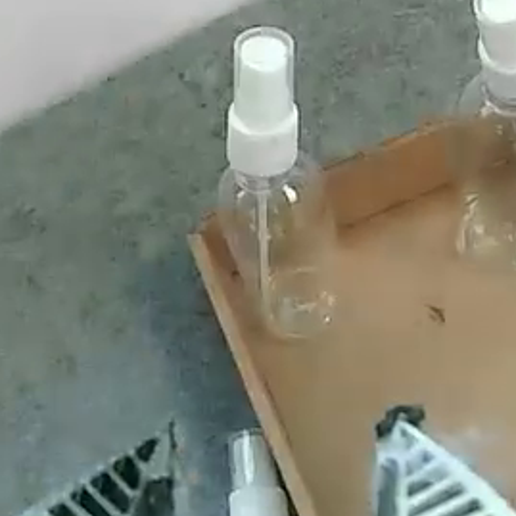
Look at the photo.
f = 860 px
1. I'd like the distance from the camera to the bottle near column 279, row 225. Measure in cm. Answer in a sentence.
It's 30.6 cm away.
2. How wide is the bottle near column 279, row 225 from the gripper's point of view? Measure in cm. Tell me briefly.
Somewhere near 3.6 cm.
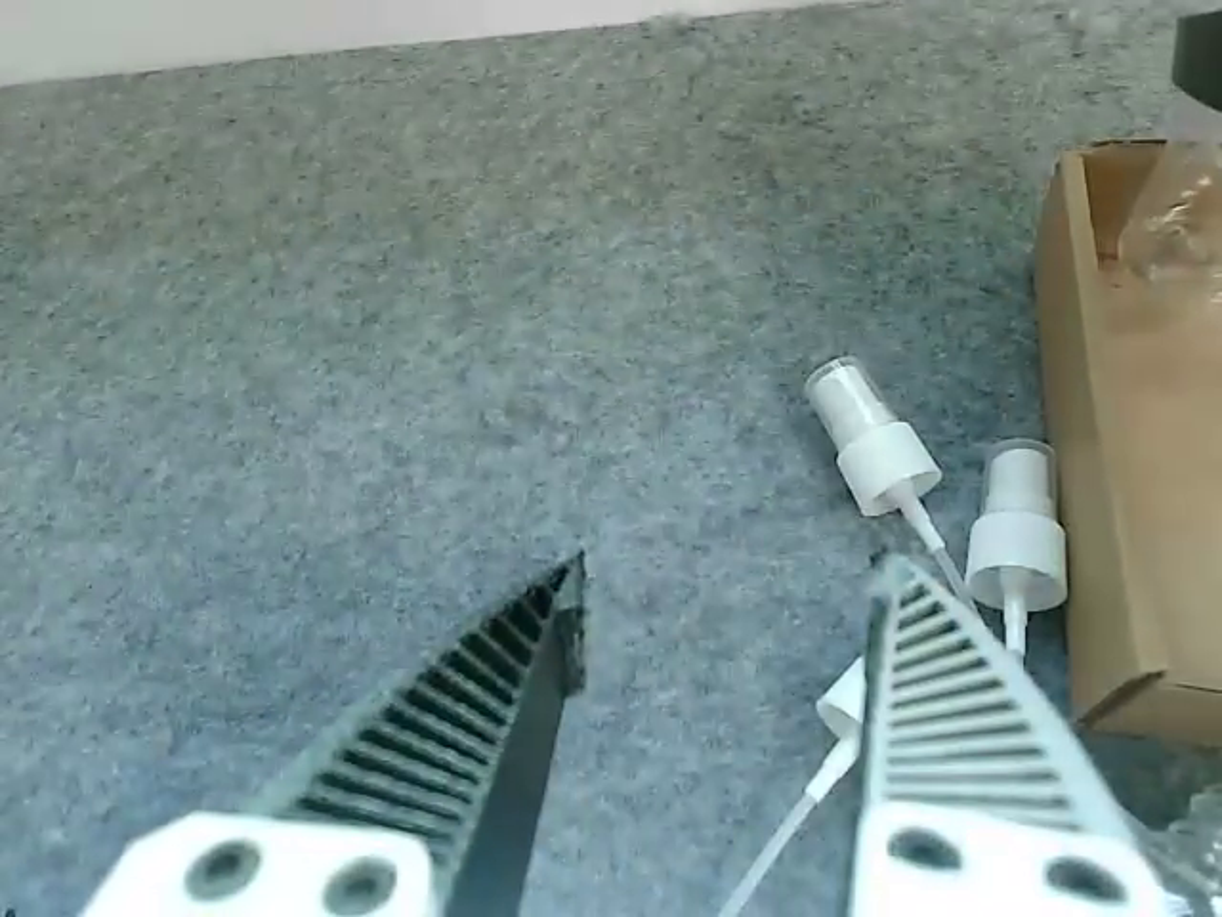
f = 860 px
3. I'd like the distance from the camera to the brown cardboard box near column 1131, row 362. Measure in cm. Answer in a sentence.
It's 24.9 cm away.
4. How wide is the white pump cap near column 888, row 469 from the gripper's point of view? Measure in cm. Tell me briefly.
Somewhere near 1.8 cm.
